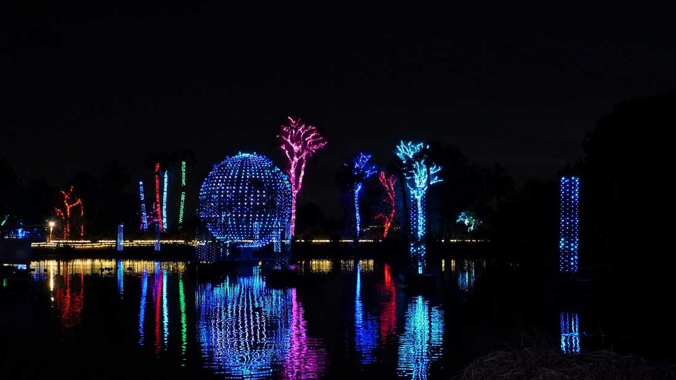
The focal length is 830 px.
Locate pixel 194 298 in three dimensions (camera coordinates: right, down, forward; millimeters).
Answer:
(-4008, 3021, 23060)

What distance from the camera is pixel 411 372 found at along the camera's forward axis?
39.0 feet

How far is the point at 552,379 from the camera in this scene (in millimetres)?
6304

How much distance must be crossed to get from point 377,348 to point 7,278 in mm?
18017

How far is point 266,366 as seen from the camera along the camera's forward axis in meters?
12.3

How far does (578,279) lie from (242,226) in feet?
61.6

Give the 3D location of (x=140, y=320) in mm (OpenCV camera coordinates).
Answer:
(-4261, 2812, 17840)

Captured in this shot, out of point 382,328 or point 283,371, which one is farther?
point 382,328

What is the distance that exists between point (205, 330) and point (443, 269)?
24.0 metres

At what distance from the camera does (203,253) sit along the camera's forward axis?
39.7 m

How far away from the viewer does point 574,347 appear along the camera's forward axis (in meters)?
13.8

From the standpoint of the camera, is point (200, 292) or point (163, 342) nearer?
point (163, 342)

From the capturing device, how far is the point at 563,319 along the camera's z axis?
715 inches

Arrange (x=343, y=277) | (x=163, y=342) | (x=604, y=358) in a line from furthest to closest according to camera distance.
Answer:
(x=343, y=277), (x=163, y=342), (x=604, y=358)

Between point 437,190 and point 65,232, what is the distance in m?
32.5

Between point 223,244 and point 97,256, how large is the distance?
14069 mm

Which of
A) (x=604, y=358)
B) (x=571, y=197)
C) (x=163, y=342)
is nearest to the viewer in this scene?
(x=604, y=358)

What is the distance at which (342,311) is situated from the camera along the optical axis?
775 inches

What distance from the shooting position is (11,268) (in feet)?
101

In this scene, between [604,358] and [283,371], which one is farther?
[283,371]

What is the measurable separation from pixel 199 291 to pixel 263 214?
12.1m

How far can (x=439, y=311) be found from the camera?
19650 millimetres

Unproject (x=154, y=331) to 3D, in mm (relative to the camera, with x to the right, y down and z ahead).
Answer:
(-3577, 2756, 16126)
